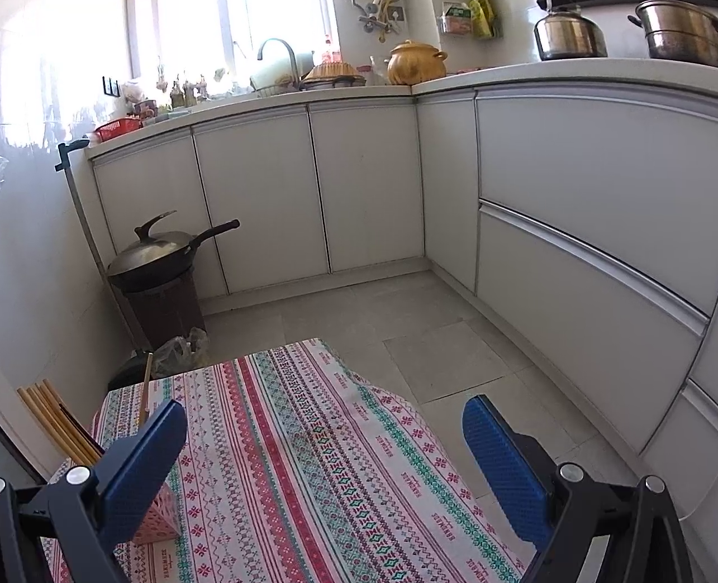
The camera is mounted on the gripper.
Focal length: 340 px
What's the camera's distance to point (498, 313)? 99.7 cm
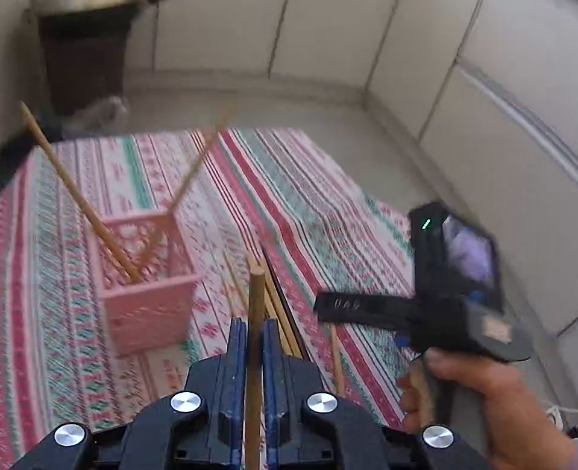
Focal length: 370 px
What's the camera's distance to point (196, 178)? 47.5 cm
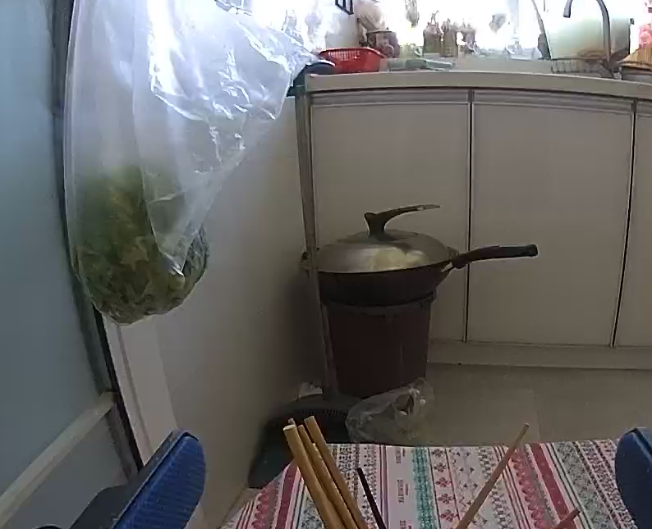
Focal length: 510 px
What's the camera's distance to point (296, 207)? 122.4 cm
